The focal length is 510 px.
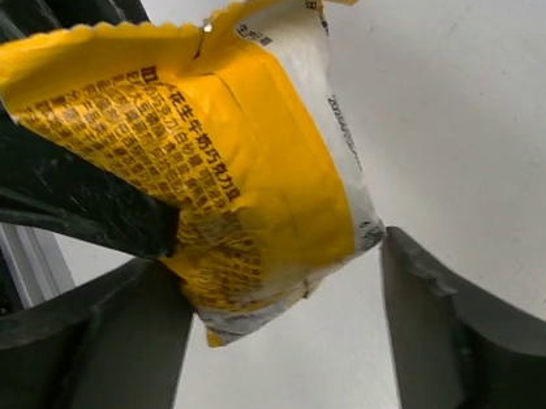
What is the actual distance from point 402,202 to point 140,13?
265mm

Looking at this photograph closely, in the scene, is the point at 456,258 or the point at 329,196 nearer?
the point at 329,196

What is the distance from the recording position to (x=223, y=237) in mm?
100

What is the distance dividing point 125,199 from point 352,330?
0.28m

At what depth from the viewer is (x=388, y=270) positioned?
133 mm

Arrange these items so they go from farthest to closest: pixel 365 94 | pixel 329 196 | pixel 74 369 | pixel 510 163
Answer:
1. pixel 365 94
2. pixel 510 163
3. pixel 329 196
4. pixel 74 369

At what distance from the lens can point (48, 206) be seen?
0.11m

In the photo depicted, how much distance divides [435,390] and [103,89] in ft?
0.25

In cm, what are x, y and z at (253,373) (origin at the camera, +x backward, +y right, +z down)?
(-37.8, -1.4, 12.2)

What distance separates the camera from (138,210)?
97 millimetres

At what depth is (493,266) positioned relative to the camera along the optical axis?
0.32 m

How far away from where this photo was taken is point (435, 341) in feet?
0.28

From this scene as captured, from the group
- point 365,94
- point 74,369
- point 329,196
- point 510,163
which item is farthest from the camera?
point 365,94

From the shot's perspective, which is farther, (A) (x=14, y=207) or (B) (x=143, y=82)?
(A) (x=14, y=207)

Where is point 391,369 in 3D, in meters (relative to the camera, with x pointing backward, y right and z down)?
(-0.332, 0.078, 0.107)

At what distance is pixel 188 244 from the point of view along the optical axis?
0.10m

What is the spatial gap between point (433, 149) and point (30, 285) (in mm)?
394

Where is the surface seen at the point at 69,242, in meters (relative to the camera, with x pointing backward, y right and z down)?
(-0.501, -0.192, 0.036)

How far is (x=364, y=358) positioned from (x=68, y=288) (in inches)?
11.37

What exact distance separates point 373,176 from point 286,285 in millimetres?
270

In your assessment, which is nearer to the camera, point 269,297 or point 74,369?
point 74,369

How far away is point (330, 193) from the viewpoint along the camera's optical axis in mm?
100

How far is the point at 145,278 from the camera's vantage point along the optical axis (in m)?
0.10
